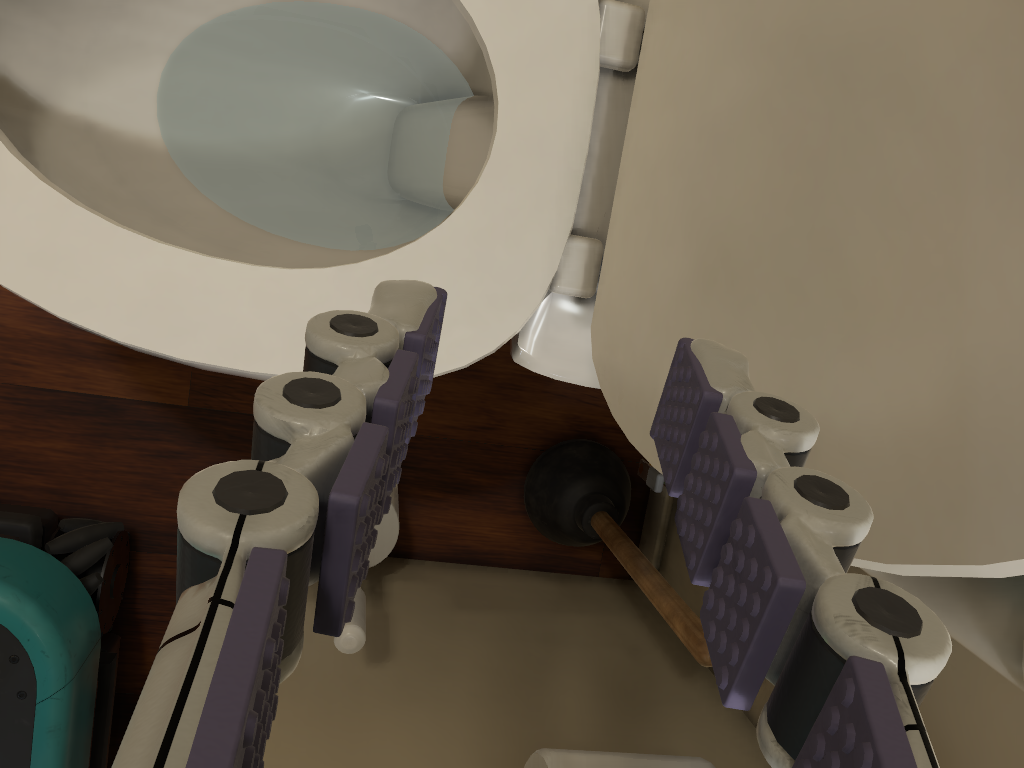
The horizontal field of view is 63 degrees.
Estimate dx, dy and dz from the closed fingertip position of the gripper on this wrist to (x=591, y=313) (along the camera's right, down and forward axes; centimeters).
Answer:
(4.8, -5.3, 43.3)

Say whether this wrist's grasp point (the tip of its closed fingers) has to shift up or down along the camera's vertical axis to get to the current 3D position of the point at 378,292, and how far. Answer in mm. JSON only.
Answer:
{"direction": "up", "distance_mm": 21}

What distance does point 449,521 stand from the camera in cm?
103.1

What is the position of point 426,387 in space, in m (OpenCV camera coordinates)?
(-0.016, 0.001, 0.155)

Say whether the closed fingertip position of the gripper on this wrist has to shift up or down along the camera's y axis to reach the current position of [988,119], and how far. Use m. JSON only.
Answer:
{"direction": "up", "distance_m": 0.083}

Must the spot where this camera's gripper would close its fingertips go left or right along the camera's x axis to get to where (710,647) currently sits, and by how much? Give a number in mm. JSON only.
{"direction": "right", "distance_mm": 21}

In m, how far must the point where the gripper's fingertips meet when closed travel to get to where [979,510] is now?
0.155

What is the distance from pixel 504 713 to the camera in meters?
0.716

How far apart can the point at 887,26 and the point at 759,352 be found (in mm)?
129

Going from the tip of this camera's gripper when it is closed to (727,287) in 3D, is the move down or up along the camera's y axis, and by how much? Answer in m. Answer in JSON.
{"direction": "up", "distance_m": 0.048}

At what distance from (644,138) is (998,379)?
293mm

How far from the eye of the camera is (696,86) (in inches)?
16.98

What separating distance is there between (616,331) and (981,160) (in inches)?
10.08

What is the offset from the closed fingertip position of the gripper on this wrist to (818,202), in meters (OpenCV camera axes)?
(0.111, -0.074, 0.174)

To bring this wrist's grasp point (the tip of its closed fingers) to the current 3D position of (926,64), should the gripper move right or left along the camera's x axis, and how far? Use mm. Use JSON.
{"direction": "right", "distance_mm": 130}

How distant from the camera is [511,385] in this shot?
3.329 feet

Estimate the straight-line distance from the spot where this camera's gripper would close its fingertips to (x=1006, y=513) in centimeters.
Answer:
15.3

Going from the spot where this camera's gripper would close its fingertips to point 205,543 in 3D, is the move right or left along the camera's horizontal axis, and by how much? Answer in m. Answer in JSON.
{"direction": "left", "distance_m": 0.039}

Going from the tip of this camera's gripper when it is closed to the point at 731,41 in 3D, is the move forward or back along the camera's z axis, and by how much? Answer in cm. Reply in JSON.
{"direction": "forward", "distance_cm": 25.3}

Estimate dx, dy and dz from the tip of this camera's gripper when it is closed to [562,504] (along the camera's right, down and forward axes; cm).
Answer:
(5.1, 13.5, 81.9)
